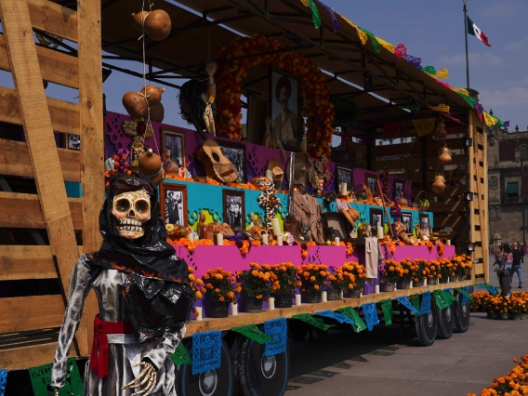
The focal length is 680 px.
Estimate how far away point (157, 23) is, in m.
5.887
